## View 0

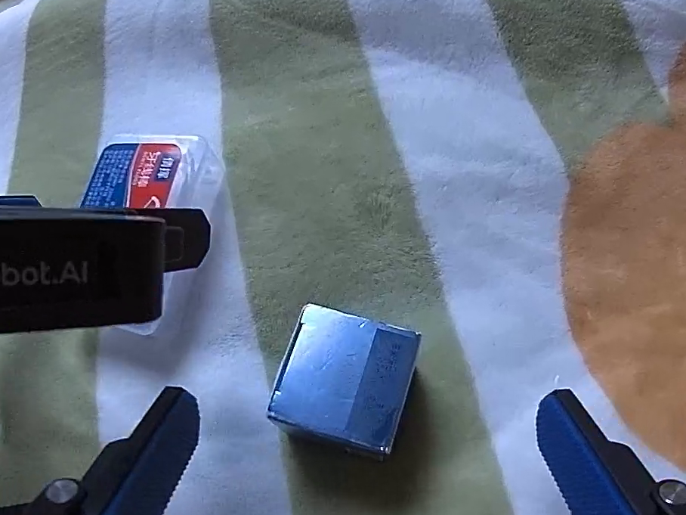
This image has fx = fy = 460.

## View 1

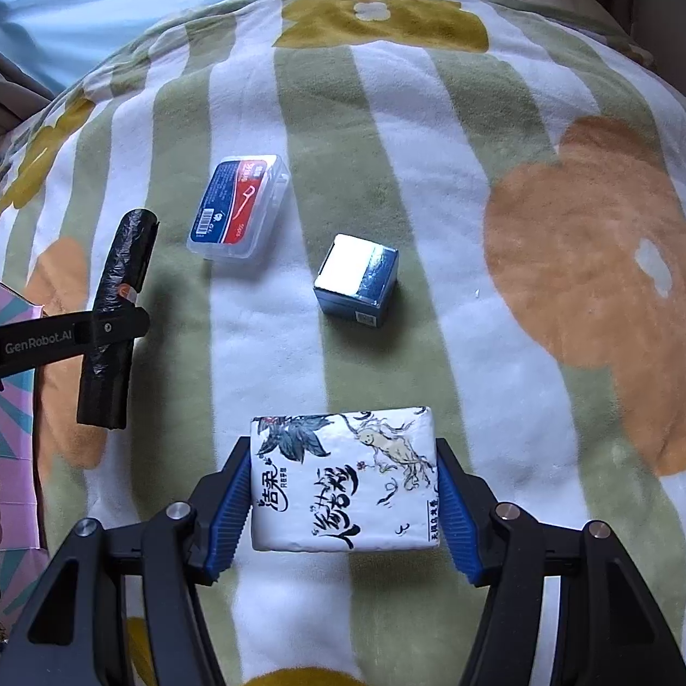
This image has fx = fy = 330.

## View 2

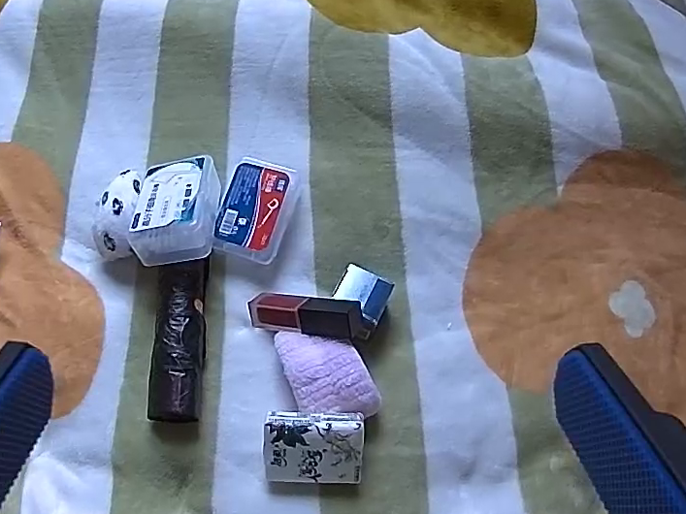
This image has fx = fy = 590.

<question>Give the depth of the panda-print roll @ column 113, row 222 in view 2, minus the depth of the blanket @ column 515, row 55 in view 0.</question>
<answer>24.3cm.</answer>
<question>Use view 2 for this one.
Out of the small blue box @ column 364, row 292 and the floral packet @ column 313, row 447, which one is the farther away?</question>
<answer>The small blue box.</answer>
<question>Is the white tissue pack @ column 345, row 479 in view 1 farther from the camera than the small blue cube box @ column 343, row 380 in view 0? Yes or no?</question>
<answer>No.</answer>
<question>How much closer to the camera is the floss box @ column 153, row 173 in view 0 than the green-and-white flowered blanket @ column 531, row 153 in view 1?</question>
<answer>2.6cm.</answer>
